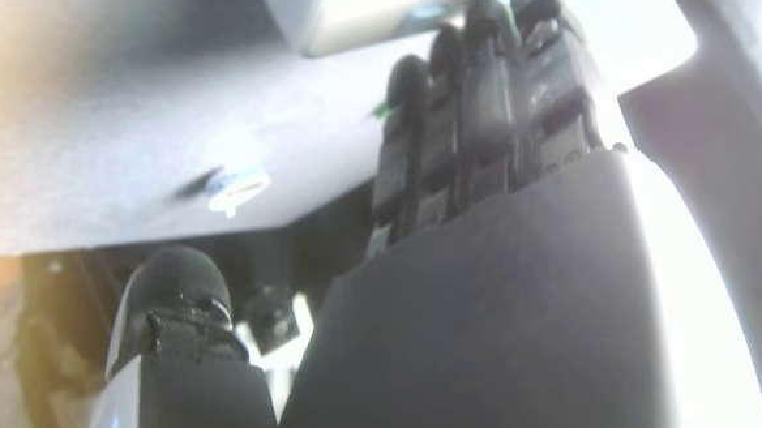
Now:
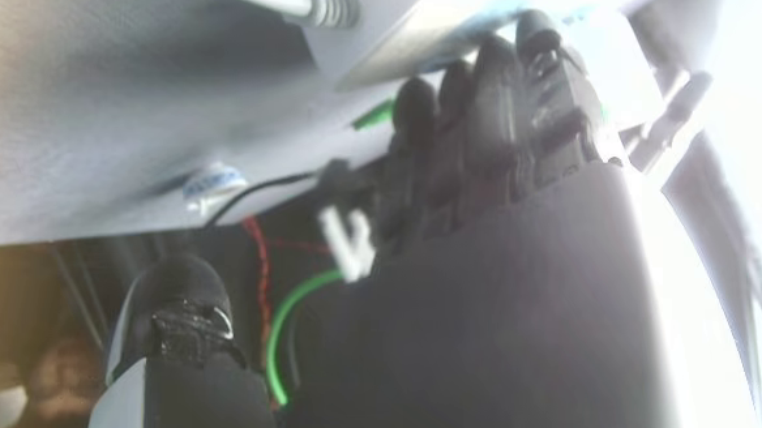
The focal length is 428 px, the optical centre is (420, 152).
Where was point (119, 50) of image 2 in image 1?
[66, 28]
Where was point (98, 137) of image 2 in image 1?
[90, 132]
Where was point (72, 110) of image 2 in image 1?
[46, 101]
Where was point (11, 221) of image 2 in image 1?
[38, 226]
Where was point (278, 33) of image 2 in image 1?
[241, 2]
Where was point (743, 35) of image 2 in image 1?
out of view
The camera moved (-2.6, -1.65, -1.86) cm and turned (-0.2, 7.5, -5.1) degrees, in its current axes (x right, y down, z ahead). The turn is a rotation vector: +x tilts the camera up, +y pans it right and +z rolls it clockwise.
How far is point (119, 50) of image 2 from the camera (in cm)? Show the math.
Match in image 1: (66, 28)
Lens distortion: small
Without the rotation = (66, 28) rotated by (0.2, -7.5, 5.1) degrees = (-26, -28)
Shift in x = -26 - 119 = -145 px
Pixels from centre = -26 - 420 = -446 px
Depth = (focal length · move right - pixels from centre · move ahead) / shift = (428 · (-2.6) - (-446) · (-1.86)) / (-145) = (-1112.8 - 829.56) / (-145) = -1942.36 / (-145) = 13.4 cm
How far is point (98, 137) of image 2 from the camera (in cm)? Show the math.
Match in image 1: (90, 132)
Lens distortion: small
Without the rotation = (90, 132) rotated by (0.2, -7.5, 5.1) degrees = (-6, 92)
Shift in x = -6 - 98 = -104 px
Pixels from centre = -6 - 420 = -426 px
Depth = (focal length · move right - pixels from centre · move ahead) / shift = (428 · (-2.6) - (-426) · (-1.86)) / (-104) = (-1112.8 - 792.36) / (-104) = -1905.16 / (-104) = 18.3 cm
